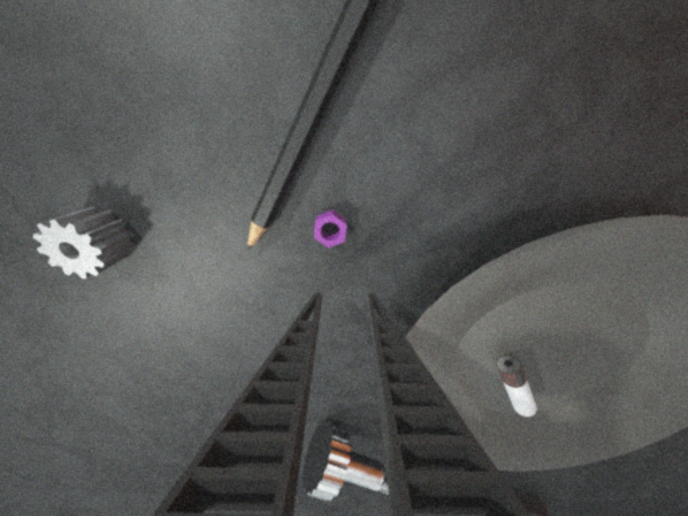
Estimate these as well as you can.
The depth of the pencil near (312, 110) is 106 mm.
In this image, the depth of the plate near (570, 343) is roughly 168 mm.
The estimated depth of the gear near (90, 239) from the camera is 123 mm.
Between pixel (524, 207) and the gear near (90, 239), the distance is 215 mm.
Seen from the camera, the bolt near (333, 464) lies at a depth of 184 mm.
From the lens, the battery near (516, 384) is about 167 mm away.
Of the pair pixel (237, 292) and the nut near (324, 234), the one farther out is pixel (237, 292).
Pixel (411, 0) sits 97 mm from the camera.
